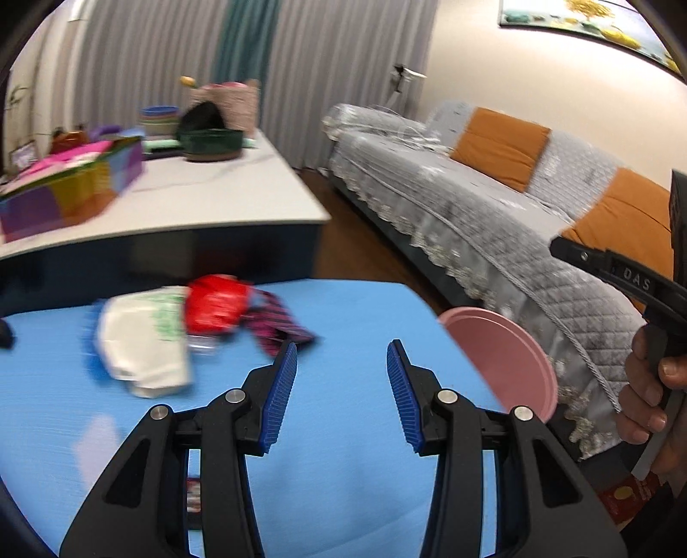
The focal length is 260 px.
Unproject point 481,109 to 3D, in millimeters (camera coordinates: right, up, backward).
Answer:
(804, 1002, -1153)

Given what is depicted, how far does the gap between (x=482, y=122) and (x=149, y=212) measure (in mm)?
1572

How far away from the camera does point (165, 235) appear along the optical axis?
234 millimetres

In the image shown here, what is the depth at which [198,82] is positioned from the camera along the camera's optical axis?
1289 millimetres

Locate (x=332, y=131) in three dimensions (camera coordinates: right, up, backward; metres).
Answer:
(-0.070, 0.942, -1.479)

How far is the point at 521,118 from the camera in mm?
1070

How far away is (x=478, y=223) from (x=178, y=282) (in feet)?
2.371

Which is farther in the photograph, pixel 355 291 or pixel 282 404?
pixel 355 291

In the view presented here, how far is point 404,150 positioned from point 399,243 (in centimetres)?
46.7

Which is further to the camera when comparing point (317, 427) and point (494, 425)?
point (317, 427)

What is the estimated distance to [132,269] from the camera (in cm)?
23.5

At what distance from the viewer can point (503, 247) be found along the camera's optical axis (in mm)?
599

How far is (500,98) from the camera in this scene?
1.162 metres

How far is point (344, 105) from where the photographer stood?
1.433m

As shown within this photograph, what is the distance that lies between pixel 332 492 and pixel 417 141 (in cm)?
173.1

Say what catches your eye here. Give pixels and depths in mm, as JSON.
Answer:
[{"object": "white bag", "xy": [142, 339], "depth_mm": 178}, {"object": "red wrapper", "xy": [217, 303], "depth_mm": 252}, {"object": "blue tabletop", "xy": [352, 494], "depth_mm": 158}, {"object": "pink striped wrapper", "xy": [275, 322], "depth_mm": 262}]

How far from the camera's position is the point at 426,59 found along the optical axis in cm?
168.8

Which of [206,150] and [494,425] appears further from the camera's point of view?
[206,150]
